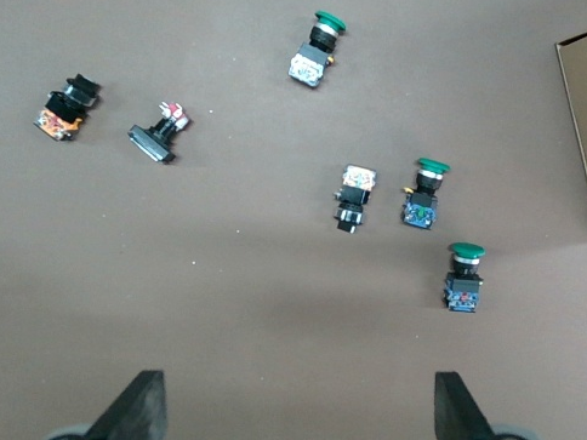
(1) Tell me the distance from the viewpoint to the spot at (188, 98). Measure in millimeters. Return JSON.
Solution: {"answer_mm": 553}
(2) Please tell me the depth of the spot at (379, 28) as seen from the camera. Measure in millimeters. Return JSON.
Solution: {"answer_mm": 527}
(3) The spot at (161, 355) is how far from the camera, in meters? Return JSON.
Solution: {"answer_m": 0.602}
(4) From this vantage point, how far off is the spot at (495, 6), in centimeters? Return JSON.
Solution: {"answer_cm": 51.5}
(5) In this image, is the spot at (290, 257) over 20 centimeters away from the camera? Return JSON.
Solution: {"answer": true}
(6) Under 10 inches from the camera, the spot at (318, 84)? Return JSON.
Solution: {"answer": false}
